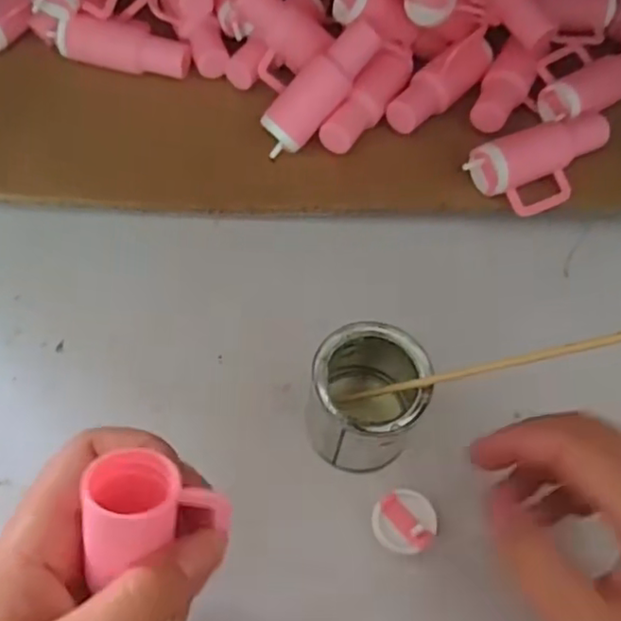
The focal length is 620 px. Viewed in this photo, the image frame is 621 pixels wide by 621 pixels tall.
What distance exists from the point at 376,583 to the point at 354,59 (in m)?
0.282

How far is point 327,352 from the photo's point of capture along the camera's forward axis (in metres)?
0.275

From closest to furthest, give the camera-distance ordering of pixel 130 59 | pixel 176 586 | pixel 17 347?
pixel 176 586
pixel 17 347
pixel 130 59

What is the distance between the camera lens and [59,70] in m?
0.408

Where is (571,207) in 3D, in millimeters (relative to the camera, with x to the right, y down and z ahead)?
(157, -62, 378)

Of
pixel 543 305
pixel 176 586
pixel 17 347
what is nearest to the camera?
pixel 176 586

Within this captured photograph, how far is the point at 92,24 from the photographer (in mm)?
394

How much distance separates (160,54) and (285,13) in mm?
85

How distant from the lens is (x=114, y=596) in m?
0.187

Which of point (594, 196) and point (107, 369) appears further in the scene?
point (594, 196)

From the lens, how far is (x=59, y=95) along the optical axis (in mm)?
403

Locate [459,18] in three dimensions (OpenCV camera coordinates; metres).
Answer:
(0.094, -0.183, 0.392)

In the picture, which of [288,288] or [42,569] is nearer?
[42,569]

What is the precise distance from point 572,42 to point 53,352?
1.221 ft

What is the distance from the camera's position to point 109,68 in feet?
1.332

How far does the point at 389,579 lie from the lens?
0.278m

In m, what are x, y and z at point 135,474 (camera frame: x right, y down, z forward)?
(-0.058, 0.055, 0.206)

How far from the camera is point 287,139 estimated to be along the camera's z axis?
0.374 metres

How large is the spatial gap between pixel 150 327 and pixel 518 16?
28.5 centimetres

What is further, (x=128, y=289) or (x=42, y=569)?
(x=128, y=289)

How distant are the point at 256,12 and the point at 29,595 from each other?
0.321 metres

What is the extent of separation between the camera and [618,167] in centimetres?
37.3

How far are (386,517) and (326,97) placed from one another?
238 mm
